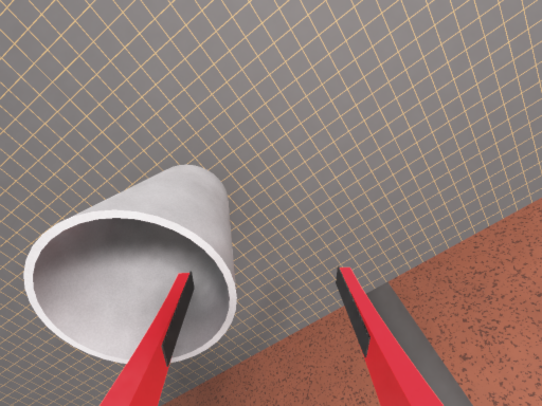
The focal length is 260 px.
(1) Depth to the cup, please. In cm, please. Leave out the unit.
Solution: 15.7
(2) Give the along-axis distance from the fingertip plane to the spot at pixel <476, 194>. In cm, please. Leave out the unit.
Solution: 8.7
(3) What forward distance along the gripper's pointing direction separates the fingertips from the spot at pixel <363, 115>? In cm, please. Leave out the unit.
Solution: 8.3
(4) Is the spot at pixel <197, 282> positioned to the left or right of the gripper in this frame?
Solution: left
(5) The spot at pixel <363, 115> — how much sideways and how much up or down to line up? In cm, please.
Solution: 7.0 right / 6.7 up
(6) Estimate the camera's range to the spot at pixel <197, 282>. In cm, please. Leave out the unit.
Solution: 15.6
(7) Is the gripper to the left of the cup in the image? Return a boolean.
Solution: False
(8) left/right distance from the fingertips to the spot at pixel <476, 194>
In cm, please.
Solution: 17.2 right
